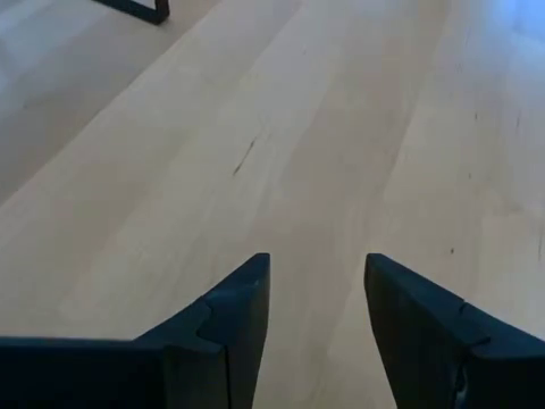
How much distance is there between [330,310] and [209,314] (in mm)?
80

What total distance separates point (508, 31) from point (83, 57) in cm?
27.9

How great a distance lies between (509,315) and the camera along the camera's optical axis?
0.14 metres

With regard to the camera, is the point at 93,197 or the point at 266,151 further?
the point at 266,151

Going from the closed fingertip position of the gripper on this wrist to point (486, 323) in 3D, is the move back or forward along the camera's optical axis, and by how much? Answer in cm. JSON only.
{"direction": "back", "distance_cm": 4.3}

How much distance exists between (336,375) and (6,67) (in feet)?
0.68

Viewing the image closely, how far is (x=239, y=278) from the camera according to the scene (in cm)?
8.5

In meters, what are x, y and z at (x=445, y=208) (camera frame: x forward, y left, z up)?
(0.170, -0.081, -0.002)

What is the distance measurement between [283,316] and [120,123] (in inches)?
4.55

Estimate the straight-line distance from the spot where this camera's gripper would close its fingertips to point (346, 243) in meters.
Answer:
0.05

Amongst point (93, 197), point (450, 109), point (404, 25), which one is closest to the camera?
point (93, 197)

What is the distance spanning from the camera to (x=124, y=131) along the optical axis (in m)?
0.17

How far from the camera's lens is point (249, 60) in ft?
0.68

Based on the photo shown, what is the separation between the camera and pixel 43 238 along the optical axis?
13.9 cm

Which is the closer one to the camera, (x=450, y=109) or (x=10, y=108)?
(x=10, y=108)

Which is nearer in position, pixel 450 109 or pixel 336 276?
pixel 336 276

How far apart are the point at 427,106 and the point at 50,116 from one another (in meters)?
0.19

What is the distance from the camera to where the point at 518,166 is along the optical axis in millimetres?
190

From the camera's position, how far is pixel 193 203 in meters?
0.15

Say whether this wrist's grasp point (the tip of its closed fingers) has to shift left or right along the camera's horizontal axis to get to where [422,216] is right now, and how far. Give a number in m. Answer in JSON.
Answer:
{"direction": "right", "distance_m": 0.057}

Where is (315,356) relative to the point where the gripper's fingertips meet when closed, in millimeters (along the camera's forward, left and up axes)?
(19, -4, -33)

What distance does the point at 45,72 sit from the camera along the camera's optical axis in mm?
185

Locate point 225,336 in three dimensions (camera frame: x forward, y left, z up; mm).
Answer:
(60, 8, -22)

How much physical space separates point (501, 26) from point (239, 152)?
0.23 m

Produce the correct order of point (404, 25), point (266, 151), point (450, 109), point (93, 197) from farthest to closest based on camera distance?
point (404, 25)
point (450, 109)
point (266, 151)
point (93, 197)

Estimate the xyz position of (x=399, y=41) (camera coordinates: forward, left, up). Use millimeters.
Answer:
(236, -82, 105)

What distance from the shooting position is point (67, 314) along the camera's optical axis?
0.13m
